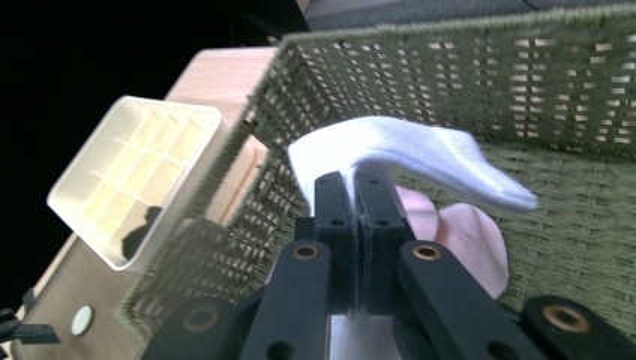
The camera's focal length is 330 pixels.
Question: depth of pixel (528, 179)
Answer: 245 mm

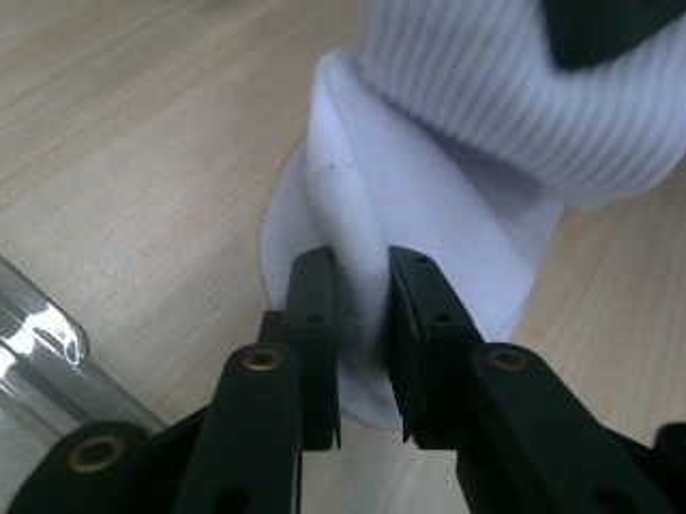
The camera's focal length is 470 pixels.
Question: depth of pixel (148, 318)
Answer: 95 mm

